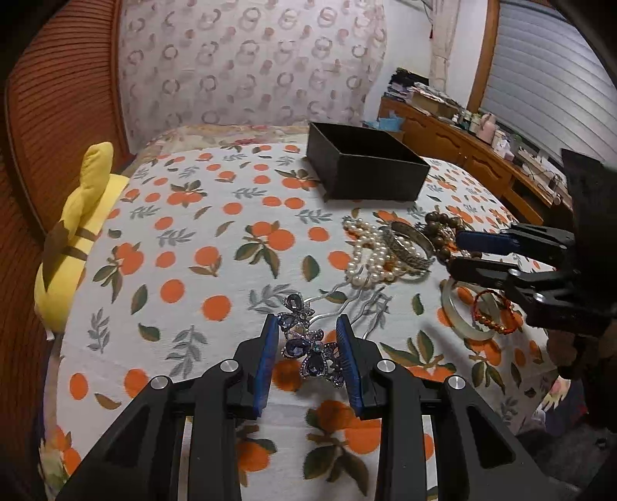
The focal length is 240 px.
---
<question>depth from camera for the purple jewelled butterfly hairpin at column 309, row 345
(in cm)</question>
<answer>12.8 centimetres</answer>
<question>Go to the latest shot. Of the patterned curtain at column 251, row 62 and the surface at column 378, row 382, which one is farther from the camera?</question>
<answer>The patterned curtain at column 251, row 62</answer>
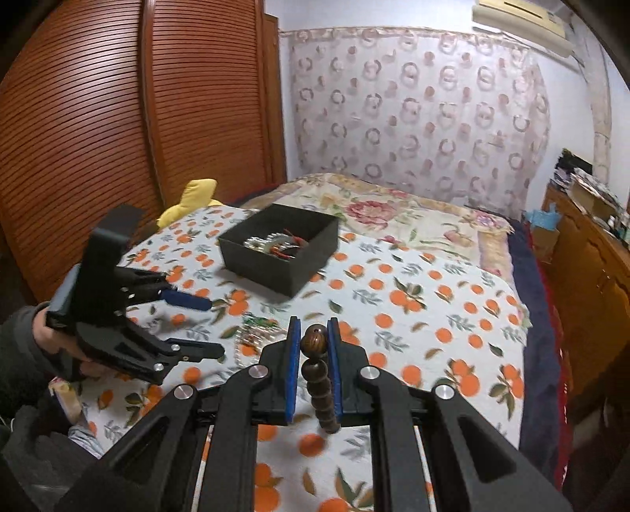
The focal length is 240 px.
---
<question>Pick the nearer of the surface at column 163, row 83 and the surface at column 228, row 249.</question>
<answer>The surface at column 228, row 249</answer>
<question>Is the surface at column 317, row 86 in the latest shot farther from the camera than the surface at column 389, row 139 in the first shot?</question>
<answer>Yes</answer>
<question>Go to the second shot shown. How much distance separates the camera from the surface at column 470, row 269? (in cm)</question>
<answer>32.9 centimetres</answer>
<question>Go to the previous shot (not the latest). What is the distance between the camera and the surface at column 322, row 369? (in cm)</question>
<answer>11.9 centimetres</answer>
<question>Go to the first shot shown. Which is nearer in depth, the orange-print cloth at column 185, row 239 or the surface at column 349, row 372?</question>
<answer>The surface at column 349, row 372</answer>
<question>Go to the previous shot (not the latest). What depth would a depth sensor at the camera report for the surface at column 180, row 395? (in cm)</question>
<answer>6.6 centimetres</answer>
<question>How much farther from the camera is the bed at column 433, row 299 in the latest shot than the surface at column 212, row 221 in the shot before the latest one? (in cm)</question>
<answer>7.0 centimetres</answer>
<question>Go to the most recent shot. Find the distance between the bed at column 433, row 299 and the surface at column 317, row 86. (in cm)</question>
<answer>227.2 centimetres</answer>
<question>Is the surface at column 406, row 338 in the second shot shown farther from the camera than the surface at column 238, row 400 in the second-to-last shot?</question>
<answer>Yes</answer>
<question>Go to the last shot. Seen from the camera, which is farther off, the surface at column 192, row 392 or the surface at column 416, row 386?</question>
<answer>The surface at column 416, row 386</answer>
